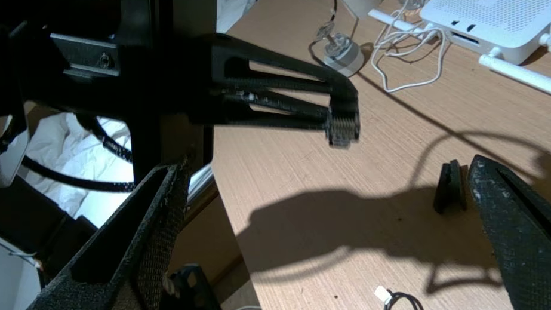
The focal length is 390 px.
**Guess how far point (462, 221) is from the lens. [cm] A rough figure will do.**
38

**Guess how far point (294, 152) is from the lens. [cm] A rough figure will do.**
63

**Guess how far point (368, 208) is from the lens. [cm] A rough figure will do.**
47

**Guess how far point (312, 200) is from the lens. [cm] A rough figure will do.**
54

